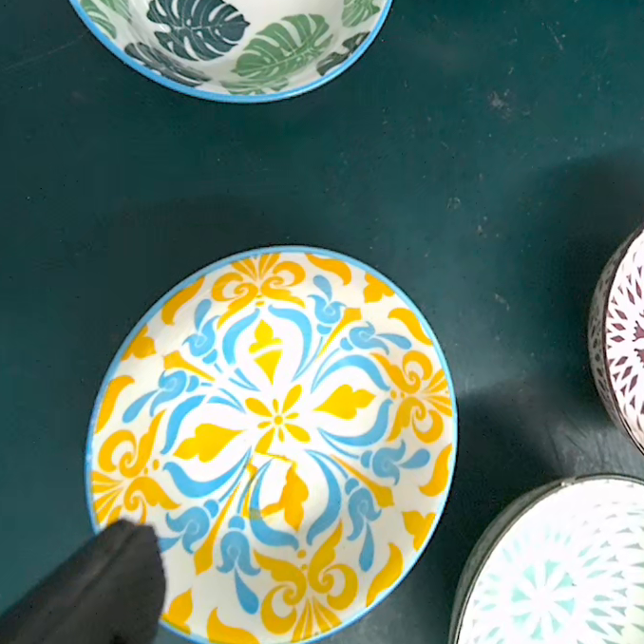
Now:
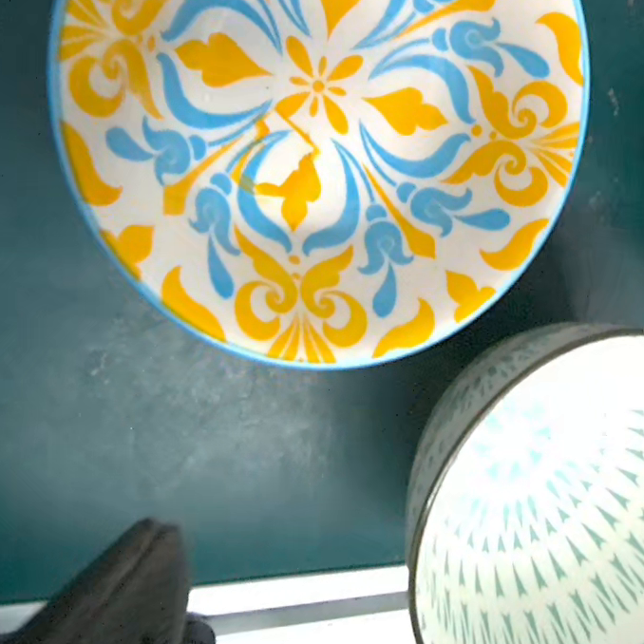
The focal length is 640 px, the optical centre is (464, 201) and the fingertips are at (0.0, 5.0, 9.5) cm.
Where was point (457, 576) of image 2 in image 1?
out of view
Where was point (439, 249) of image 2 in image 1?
[395, 496]
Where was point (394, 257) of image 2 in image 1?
[369, 516]
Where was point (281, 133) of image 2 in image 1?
[266, 464]
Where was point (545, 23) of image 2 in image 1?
[393, 316]
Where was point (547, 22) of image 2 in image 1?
[394, 315]
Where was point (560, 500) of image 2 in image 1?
[605, 632]
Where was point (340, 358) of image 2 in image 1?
[343, 618]
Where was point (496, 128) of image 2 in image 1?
[402, 390]
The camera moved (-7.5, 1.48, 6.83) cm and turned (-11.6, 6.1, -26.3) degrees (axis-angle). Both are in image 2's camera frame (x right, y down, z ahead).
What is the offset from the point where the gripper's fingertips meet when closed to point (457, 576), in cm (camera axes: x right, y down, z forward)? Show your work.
Match in image 1: out of view, so can't triangulate
Depth by eye ≈ 20.9 cm
Right of the camera ≈ -0.2 cm
Down from the camera ≈ 11.5 cm
Offset = (right, down, depth) − fingertips = (-0.2, 11.5, 20.9) − (0.0, 5.0, 9.5) = (-0.2, 6.5, 11.4) cm
Would closing now pinch that exact spot? no
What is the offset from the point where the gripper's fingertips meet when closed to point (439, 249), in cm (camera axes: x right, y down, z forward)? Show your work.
Match in image 1: (395, 496)
Lens distortion: small
Corrected for the turn = (395, 496) rotated by (11.6, -6.1, 26.3) degrees = (242, 288)
Disparity in x = 242 − 439 = -197 px
Pixels from centre = 242 − 464 = -222 px
Depth = (focal length × move right − pixels from centre × move ahead) / disparity = (640 × (-7.5) − (-222) × 6.83) / (-197) = (-4800 − (-1516.26)) / (-197) = -3283.74 / (-197) = 16.7 cm
Right of the camera = (x − centre x) × depth / focal length = (439 − 464) × 16.7 / 640 = -0.7 cm
Down from the camera = (y − centre y) × depth / focal length = (249 − 201) × 16.7 / 640 = 1.3 cm
Offset = (right, down, depth) − fingertips = (-0.7, 1.3, 16.7) − (0.0, 5.0, 9.5) = (-0.7, -3.7, 7.2) cm
Would closing now pinch that exact spot? no
